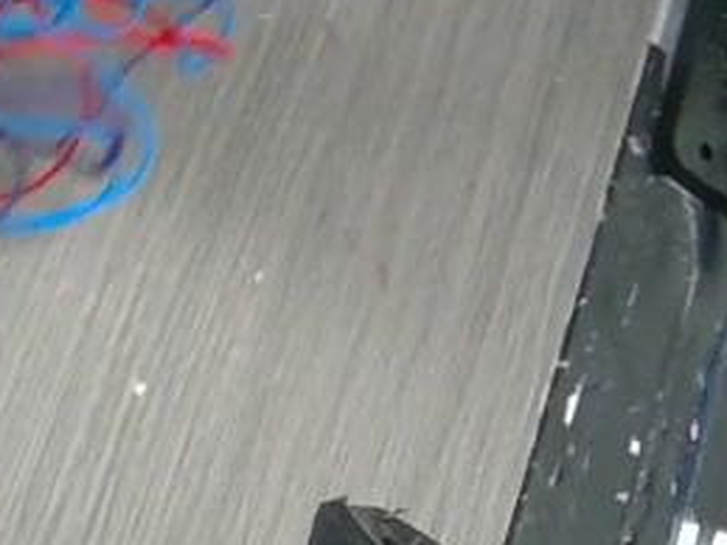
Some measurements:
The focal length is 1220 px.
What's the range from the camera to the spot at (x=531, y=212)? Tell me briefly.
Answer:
Roughly 16.1 inches from the viewpoint.
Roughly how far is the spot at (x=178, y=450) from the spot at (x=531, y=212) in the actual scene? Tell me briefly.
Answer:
Around 5.9 inches.
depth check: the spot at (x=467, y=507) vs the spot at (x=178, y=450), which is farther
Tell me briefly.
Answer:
The spot at (x=467, y=507) is the more distant one.
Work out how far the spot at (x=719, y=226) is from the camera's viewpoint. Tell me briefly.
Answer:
18.0 inches, roughly.
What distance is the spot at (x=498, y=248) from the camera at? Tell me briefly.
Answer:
Somewhere near 15.6 inches.
